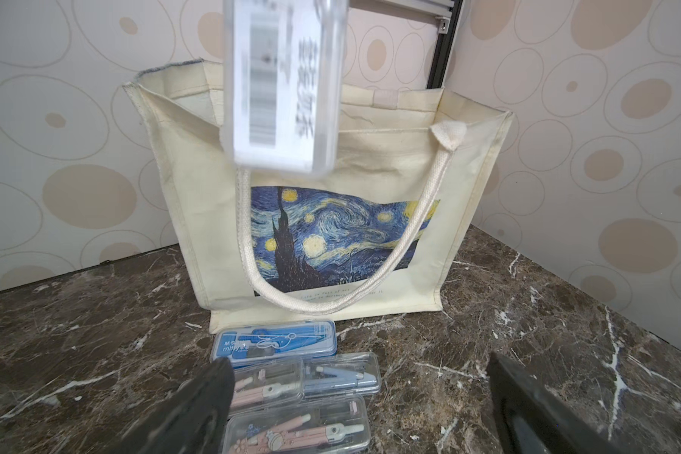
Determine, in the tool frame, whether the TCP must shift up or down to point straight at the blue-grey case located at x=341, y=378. down
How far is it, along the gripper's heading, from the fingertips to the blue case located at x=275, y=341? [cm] ~17.8 cm
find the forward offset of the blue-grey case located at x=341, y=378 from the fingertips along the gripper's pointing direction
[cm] ~14.1 cm
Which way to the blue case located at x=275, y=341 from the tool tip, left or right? left
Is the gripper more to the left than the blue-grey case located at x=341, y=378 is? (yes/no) no
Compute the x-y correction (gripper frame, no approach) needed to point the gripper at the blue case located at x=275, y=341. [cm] left 11.4 cm; down 19.6 cm
